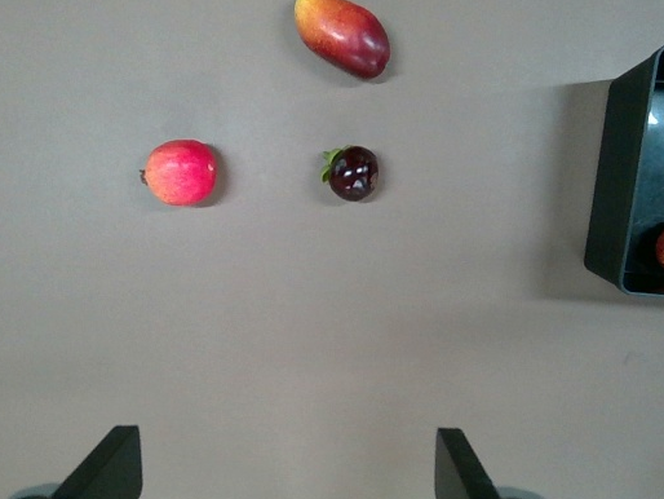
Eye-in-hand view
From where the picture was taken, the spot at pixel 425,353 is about 25 inches away.
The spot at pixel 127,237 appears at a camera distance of 25 inches.
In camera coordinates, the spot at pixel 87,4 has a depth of 23 inches.
